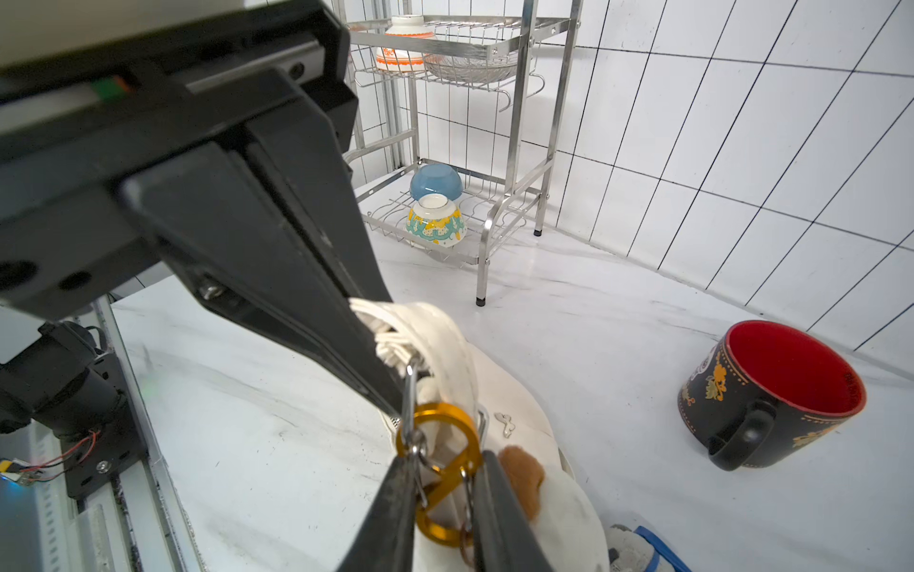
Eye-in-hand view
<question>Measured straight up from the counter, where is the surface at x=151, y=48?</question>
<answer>Its height is 371 mm.</answer>
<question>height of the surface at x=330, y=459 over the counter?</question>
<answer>Its height is 0 mm.</answer>
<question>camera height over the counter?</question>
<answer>It's 381 mm up.</answer>
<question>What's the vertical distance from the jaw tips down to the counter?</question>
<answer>The tips are 279 mm up.</answer>
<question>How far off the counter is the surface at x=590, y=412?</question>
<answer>Its height is 0 mm.</answer>
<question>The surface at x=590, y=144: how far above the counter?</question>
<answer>It's 151 mm up.</answer>
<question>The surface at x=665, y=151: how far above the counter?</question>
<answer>Its height is 169 mm.</answer>
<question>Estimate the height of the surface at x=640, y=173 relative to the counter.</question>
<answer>It's 129 mm up.</answer>
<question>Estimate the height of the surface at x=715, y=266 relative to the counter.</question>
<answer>It's 28 mm up.</answer>
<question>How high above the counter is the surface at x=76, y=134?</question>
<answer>It's 363 mm up.</answer>
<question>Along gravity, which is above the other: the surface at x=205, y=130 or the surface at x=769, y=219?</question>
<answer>The surface at x=205, y=130 is higher.</answer>
